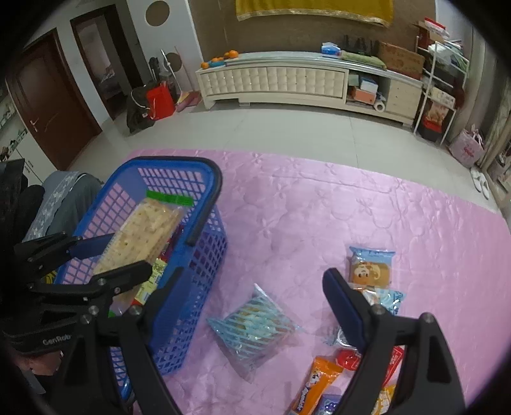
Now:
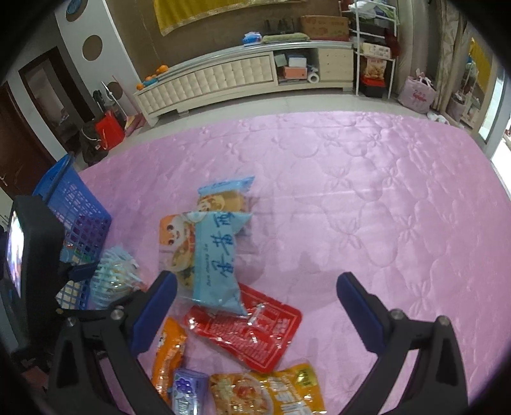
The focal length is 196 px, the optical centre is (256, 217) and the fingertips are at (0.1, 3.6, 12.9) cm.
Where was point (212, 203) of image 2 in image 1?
[370, 270]
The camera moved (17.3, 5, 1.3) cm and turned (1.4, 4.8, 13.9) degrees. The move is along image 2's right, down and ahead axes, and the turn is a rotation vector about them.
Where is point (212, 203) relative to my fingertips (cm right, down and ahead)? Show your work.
Same point in image 1: (370, 270)
Lens distortion: too large to triangulate
Estimated depth ≈ 19.3 cm
Right of the camera = (x − centre x) × depth / focal length = (212 − 256) × 19.3 / 196 = -4.3 cm
Down from the camera = (y − centre y) × depth / focal length = (203 − 217) × 19.3 / 196 = -1.4 cm
Offset = (right, down, depth) − fingertips = (-4.3, -1.4, 19.3) − (0.1, 3.6, 12.9) = (-4.4, -5.0, 6.4) cm
Is that point where the fingertips would close? no
